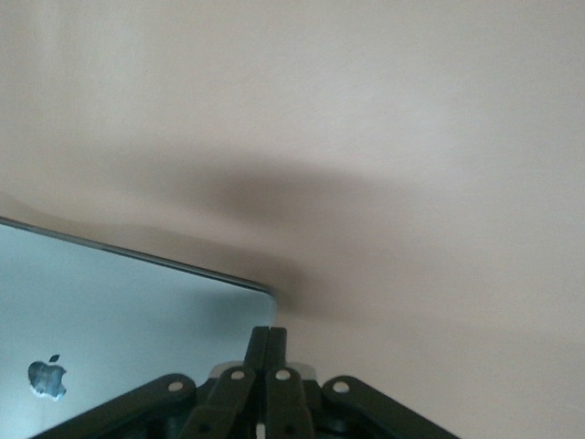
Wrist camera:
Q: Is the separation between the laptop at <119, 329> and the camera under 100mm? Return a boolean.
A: false
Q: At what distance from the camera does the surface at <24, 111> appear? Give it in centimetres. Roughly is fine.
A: Looking through the camera, the surface at <24, 111> is about 23cm away.
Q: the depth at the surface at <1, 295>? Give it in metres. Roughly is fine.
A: The camera is separated from the surface at <1, 295> by 0.24m.
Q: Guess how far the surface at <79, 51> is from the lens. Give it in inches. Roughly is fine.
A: The estimated depth of the surface at <79, 51> from the camera is 9in.
